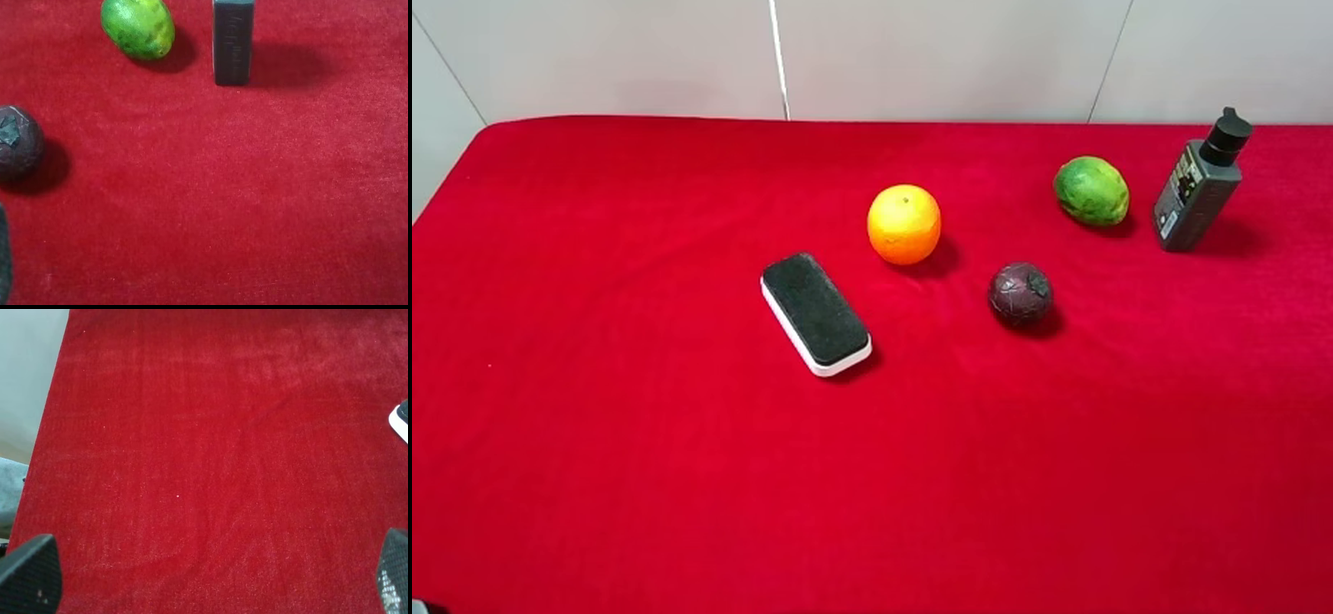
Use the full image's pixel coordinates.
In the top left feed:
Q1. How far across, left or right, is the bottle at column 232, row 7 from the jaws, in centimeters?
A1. right: 3.4 centimeters

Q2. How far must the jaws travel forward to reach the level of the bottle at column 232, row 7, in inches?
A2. 13.2 inches

